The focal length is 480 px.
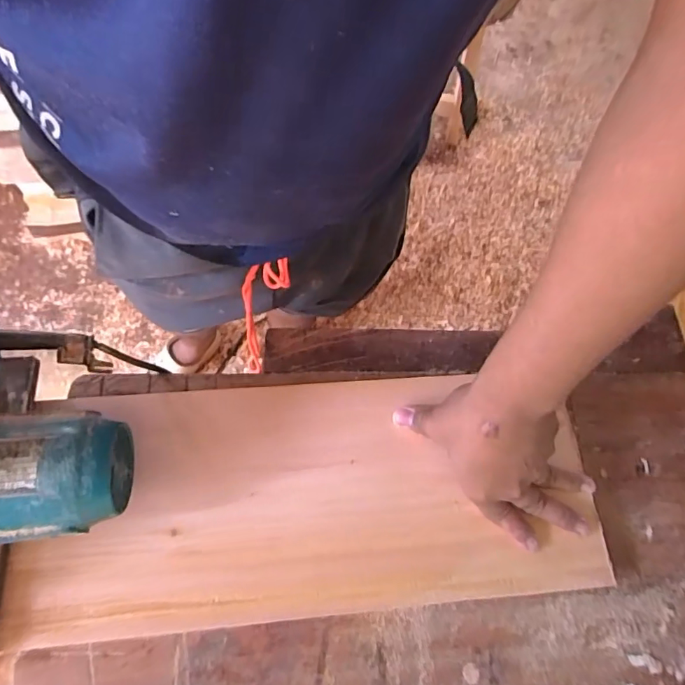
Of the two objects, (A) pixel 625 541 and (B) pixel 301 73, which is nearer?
(B) pixel 301 73

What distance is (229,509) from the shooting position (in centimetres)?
40.4

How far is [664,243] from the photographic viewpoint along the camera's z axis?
0.232 m

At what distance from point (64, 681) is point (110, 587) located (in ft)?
0.250

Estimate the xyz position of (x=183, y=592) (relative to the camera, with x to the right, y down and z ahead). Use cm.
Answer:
(-12.5, 19.7, 37.5)

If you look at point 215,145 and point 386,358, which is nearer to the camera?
point 215,145

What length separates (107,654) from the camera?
1.218ft

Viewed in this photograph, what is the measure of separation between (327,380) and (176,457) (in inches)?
6.12

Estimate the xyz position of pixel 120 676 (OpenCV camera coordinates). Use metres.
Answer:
(-0.170, 0.257, 0.366)

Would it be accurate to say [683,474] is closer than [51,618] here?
No

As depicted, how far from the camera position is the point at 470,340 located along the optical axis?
50.7cm

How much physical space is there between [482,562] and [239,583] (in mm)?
200

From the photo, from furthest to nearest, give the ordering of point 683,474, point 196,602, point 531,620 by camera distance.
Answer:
point 683,474
point 531,620
point 196,602

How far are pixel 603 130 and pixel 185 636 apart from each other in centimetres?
45.2

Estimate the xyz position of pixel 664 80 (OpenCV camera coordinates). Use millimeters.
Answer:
(142, -116, 209)

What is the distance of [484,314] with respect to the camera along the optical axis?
4.050 ft

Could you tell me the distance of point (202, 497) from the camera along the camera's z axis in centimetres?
40.5

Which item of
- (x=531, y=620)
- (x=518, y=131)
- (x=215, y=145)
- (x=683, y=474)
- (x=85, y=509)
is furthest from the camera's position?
(x=518, y=131)

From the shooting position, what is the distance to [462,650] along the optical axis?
1.297 ft

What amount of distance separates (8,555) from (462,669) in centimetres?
37.3

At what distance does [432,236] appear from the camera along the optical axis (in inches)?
54.23

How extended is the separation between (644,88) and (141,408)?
433 mm

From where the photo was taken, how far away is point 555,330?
0.284 meters
